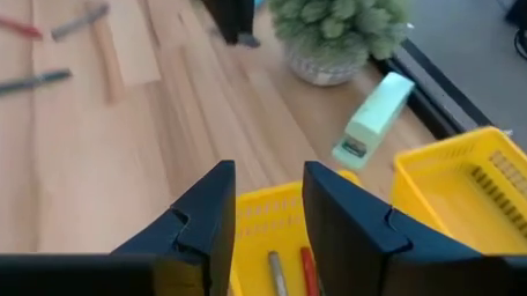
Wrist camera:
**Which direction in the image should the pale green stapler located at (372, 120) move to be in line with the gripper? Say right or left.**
left

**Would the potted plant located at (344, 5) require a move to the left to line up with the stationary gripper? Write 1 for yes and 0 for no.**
1

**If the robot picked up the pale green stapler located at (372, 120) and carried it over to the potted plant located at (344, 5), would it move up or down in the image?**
up

